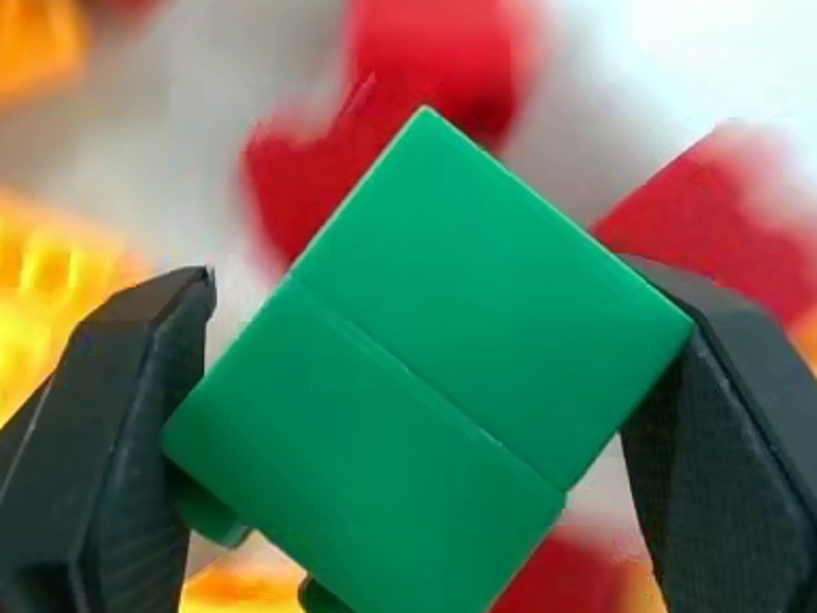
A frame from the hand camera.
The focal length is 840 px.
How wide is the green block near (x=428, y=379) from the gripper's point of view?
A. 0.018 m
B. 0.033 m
B.

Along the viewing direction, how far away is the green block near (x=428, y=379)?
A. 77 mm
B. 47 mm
A.

